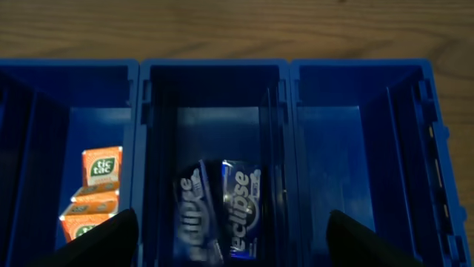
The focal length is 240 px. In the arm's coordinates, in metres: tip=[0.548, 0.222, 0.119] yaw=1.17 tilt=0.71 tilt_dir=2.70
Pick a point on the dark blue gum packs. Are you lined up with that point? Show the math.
Dark blue gum packs: pixel (241, 196)
Spot straight below the gripper: (232, 199)
Offset right in the image: about 0.006 m
Offset up in the image: about 0.003 m
Image right, in the arm's axes = (cos(yaw), sin(yaw)) = (cos(1.17), sin(1.17)) = (0.390, 0.921)
Image up, in the arm's axes = (-sin(yaw), cos(yaw)) = (-0.921, 0.390)
Move = offset right * image right + offset up * image up = 0.006 * (0.390, 0.921) + 0.003 * (-0.921, 0.390) = (0.000, 0.007) m
Target = tip + move = (0.548, 0.222) + (0.000, 0.007) = (0.548, 0.229) m
Distance to move = sqrt(0.000^2 + 0.007^2) = 0.007 m
Lined up (within 0.02 m)? 0.007 < 0.02, so yes
